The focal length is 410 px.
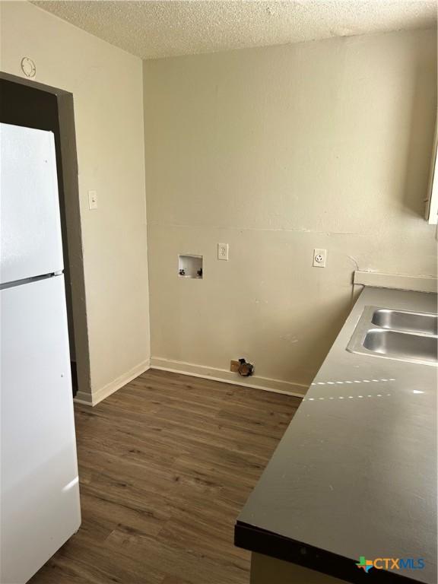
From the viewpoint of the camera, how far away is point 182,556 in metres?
1.73

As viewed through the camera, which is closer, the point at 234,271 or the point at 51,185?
the point at 51,185

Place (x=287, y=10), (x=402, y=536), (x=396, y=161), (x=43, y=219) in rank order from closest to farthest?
1. (x=402, y=536)
2. (x=43, y=219)
3. (x=287, y=10)
4. (x=396, y=161)

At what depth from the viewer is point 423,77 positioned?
235cm

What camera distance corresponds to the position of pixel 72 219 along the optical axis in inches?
105

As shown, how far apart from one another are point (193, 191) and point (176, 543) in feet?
7.37

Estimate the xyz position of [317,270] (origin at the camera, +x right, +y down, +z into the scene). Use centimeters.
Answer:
(67, -15, 284)

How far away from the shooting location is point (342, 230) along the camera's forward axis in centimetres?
272

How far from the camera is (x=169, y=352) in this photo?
3471 millimetres

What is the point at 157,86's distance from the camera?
3.02 meters

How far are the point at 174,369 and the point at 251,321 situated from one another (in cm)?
84

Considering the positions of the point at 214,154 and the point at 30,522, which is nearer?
the point at 30,522

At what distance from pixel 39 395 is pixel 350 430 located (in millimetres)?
1070

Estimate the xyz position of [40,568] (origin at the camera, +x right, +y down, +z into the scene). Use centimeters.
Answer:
(-71, 110, 165)

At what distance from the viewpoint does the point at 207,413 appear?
2828 millimetres

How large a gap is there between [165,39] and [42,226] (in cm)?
179

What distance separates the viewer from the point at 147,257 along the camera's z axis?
337 cm

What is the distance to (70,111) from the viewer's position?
2496 mm

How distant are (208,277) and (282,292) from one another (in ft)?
1.93

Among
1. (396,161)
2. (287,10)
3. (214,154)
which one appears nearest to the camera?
(287,10)

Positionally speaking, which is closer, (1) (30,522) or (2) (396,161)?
(1) (30,522)

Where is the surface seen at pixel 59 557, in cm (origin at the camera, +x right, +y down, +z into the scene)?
(-67, 111, 173)

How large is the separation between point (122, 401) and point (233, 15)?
2505 mm
